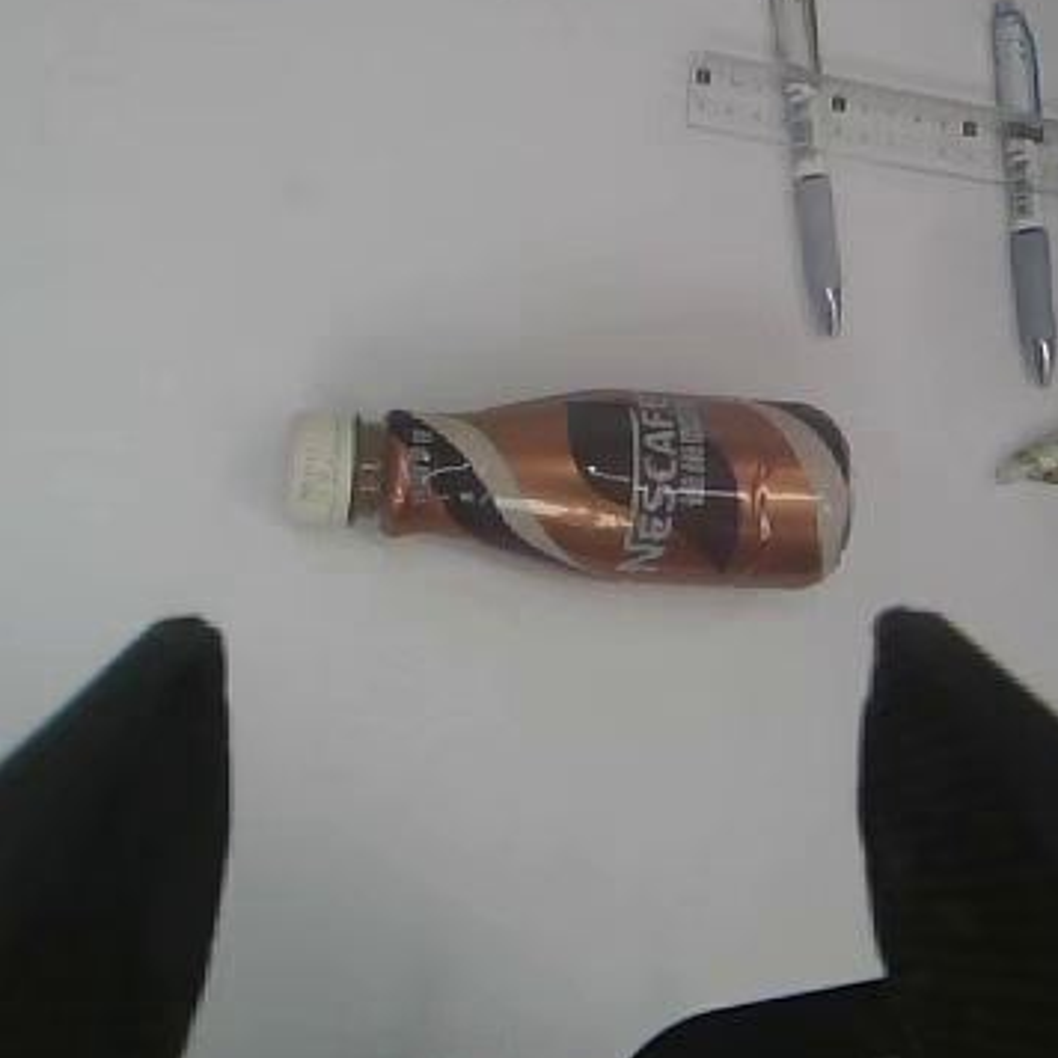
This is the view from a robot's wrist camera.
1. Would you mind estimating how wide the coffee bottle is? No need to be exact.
0.05 meters
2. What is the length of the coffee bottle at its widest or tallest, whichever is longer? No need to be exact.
0.16 meters
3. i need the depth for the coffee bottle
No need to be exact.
0.41 meters
